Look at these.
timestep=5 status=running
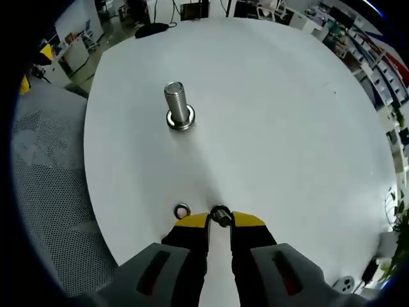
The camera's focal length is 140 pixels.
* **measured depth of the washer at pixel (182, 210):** 139 mm
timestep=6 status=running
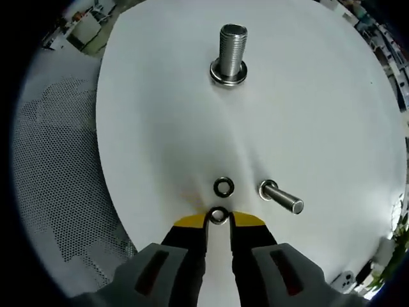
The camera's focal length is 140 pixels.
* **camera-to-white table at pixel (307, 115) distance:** 123 mm
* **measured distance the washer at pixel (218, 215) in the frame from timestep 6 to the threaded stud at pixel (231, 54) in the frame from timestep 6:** 140 mm
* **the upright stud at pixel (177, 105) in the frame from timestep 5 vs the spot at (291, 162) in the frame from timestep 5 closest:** the upright stud at pixel (177, 105) in the frame from timestep 5
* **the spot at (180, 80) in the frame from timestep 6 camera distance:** 128 mm
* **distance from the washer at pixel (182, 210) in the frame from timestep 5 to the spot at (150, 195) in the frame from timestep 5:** 43 mm
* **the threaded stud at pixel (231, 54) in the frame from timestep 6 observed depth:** 82 mm
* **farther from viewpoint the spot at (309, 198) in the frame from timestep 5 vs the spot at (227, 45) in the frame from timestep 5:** the spot at (227, 45) in the frame from timestep 5
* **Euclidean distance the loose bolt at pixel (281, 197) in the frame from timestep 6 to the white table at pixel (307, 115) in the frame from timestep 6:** 103 mm
